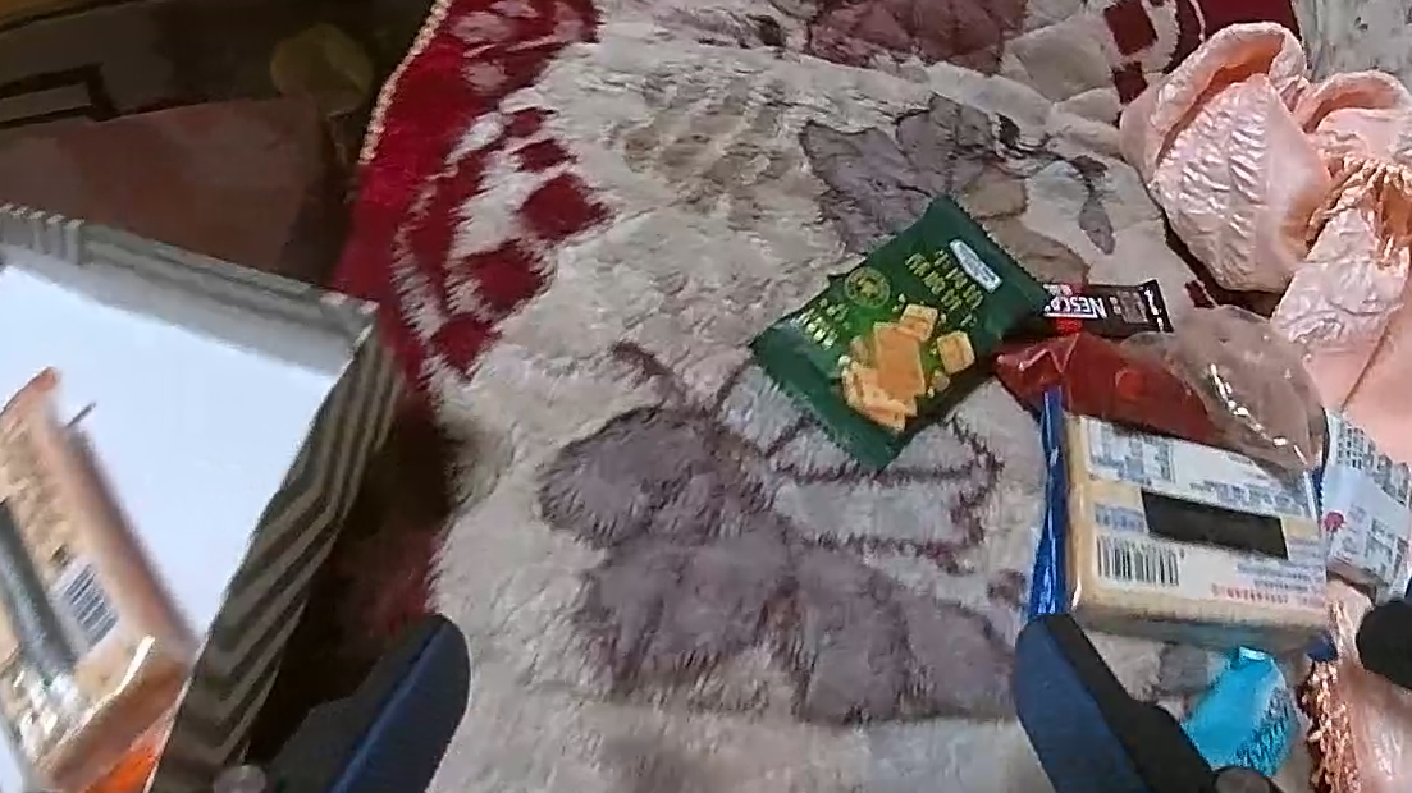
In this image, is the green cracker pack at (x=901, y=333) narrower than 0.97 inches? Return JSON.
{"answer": false}
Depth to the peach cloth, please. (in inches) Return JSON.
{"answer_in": 10.8}
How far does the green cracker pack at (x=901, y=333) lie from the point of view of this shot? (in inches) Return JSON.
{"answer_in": 9.3}
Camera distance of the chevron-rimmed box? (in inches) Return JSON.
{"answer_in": 7.7}
